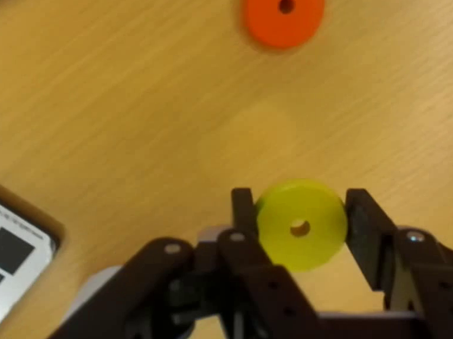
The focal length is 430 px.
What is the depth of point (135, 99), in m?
0.210
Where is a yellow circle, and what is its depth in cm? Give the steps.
Position in the image: (300, 206)
Edges: (296, 180), (308, 269)
Size in the image = √((308 − 296)² + (269 − 180)²) = 90 px
Physical size ≈ 3.5 cm
Depth = focal length × physical size ÷ size in the image = 430 × 3.5 ÷ 90 = 16.7 cm
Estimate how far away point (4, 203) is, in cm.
21.8
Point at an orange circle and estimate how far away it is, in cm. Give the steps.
Position in the image: (284, 1)
Edges: (244, 5), (324, 5)
Size in the image = 324 − 244 = 80 px
Physical size ≈ 3.6 cm
Depth = focal length × physical size ÷ size in the image = 430 × 3.6 ÷ 80 = 19.4 cm
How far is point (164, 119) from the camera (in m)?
0.215
